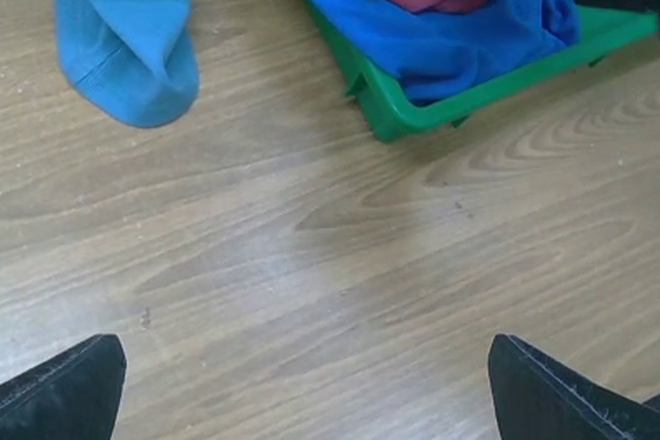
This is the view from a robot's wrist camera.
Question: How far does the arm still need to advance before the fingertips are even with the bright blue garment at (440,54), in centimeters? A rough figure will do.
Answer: Approx. 24 centimeters

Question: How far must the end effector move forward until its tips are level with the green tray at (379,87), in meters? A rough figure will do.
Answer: Approx. 0.23 meters

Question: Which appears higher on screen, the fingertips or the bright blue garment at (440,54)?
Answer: The bright blue garment at (440,54)

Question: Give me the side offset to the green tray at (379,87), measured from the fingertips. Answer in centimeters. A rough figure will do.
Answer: 3 centimeters to the right

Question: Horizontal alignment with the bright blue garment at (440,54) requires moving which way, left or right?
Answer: Right

